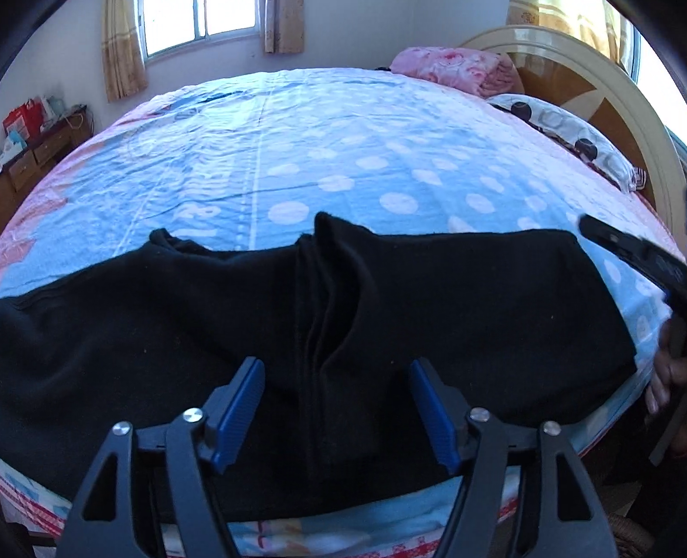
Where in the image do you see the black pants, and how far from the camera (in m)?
[474,310], 0.125 m

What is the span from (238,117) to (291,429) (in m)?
0.471

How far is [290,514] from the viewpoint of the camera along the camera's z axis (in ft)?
0.244

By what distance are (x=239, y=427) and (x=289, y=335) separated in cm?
5.1

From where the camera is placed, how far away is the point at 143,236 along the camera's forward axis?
170mm

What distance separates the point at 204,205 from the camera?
19.5 centimetres

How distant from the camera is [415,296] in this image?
125 mm

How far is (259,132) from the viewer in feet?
1.036

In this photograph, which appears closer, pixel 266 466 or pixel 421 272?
pixel 266 466

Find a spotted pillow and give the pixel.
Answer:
(561, 123)

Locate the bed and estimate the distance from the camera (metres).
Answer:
[299, 148], 0.272 metres

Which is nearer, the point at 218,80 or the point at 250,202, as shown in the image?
the point at 250,202

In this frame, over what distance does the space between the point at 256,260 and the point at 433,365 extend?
0.100m

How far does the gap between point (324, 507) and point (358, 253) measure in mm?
117

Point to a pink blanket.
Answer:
(456,68)

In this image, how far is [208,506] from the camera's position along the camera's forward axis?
0.034 metres

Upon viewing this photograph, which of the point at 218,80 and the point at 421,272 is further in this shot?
the point at 218,80

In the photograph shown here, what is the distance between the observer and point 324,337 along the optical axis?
4.31 inches

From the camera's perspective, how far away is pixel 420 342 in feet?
0.382

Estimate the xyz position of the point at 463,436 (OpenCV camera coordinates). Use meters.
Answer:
(0.035, 0.044, 0.060)

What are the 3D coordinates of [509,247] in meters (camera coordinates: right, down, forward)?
(0.106, -0.021, 0.147)
